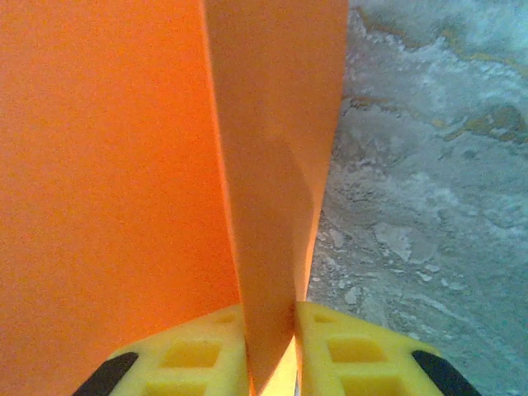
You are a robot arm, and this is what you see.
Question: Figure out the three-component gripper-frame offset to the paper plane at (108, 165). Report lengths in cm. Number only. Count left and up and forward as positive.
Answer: (6.1, 3.1, 4.4)

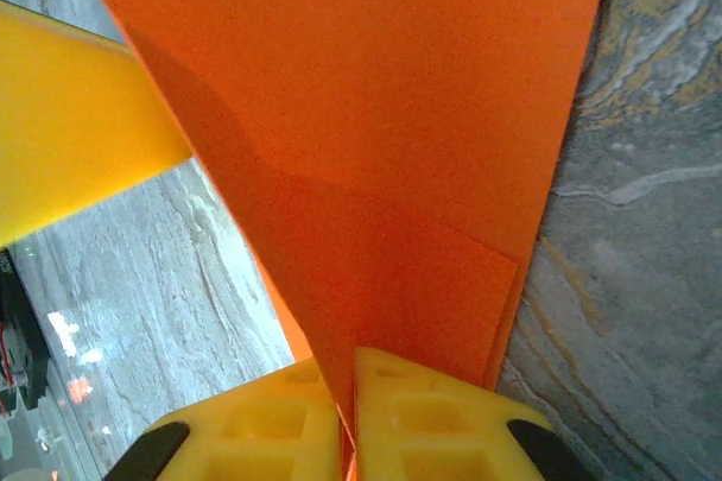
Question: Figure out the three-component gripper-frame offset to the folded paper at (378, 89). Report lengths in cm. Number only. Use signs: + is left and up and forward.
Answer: (-0.5, 5.4, 1.2)

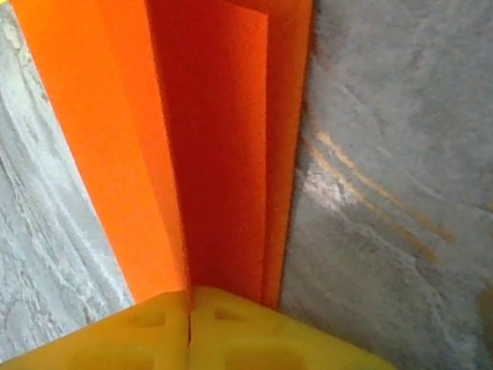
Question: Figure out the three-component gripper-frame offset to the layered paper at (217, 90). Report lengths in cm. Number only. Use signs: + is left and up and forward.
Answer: (-0.4, 4.1, 0.4)

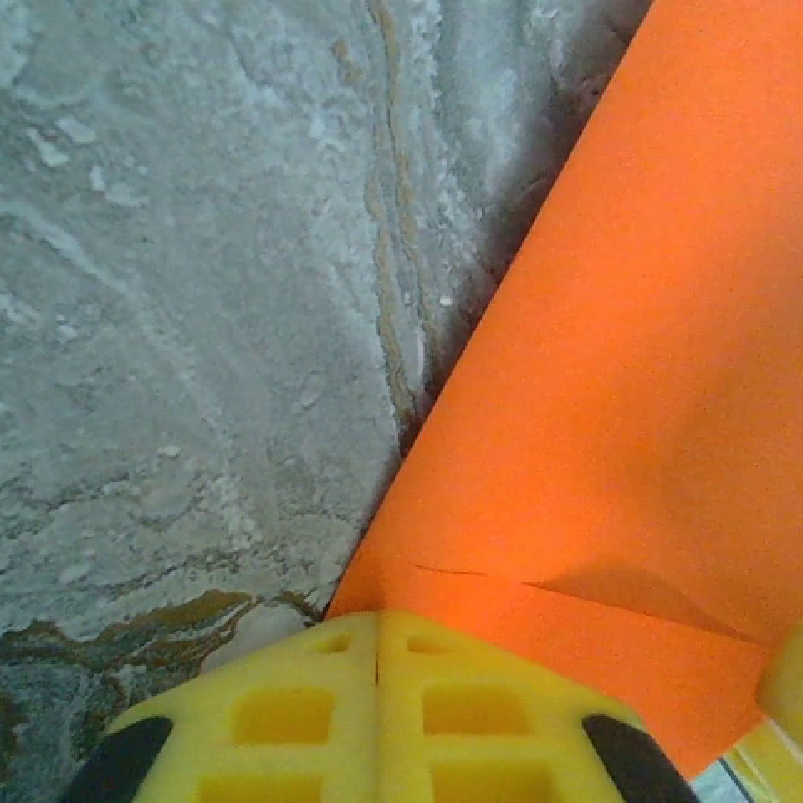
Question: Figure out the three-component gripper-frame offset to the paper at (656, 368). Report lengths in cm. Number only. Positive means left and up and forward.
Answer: (-4.7, 3.0, 3.3)

